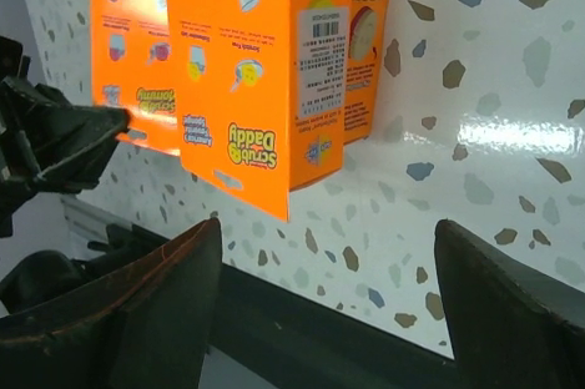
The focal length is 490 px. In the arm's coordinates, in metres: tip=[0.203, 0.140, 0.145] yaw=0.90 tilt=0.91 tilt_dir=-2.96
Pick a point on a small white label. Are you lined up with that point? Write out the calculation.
Small white label: pixel (323, 30)
Where the gripper would land if it went straight down: (521, 144)
Error right in the image ≈ -0.072 m
Error up in the image ≈ 0.054 m
Image right, in the arm's axes = (cos(yaw), sin(yaw)) = (cos(0.90), sin(0.90)) = (0.622, 0.783)
Image up, in the arm's axes = (-sin(yaw), cos(yaw)) = (-0.783, 0.622)
Move = error right × image right + error up × image up = -0.072 × (0.622, 0.783) + 0.054 × (-0.783, 0.622) = (-0.087, -0.023) m
New position = tip + move = (0.203, 0.140) + (-0.087, -0.023) = (0.116, 0.117) m
Length of the move = √((-0.087)² + (-0.023)²) = 0.090 m
Lined up (within 0.02 m)? 0.090 ≥ 0.02, so no
